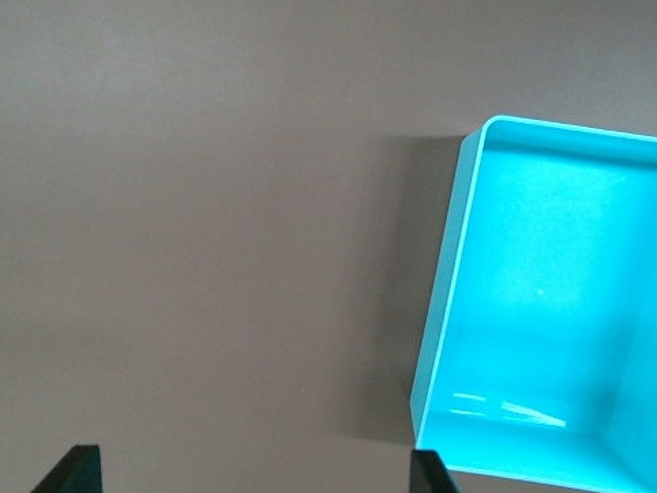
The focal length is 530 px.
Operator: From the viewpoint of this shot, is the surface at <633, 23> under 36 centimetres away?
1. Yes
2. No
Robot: 2.
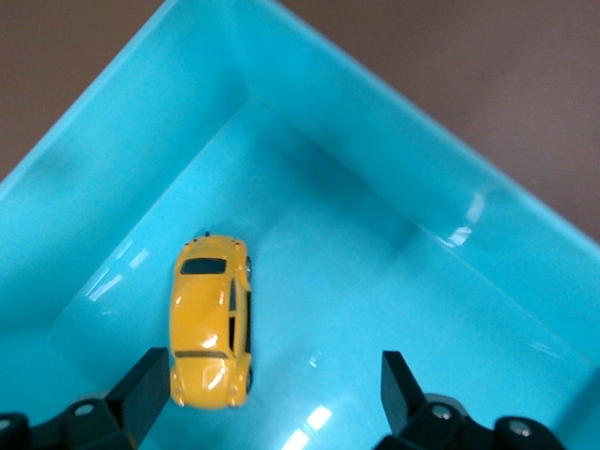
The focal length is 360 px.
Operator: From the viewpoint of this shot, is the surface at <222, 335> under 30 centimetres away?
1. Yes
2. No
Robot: 1.
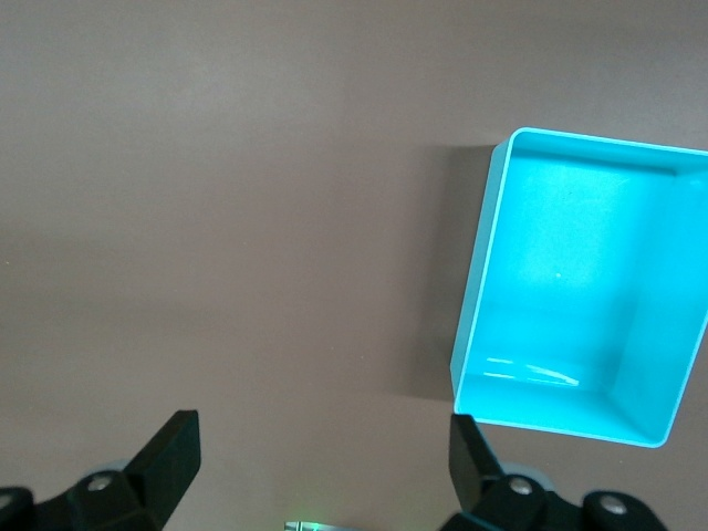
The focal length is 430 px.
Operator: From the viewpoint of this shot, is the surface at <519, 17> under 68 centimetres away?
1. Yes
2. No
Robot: 1.
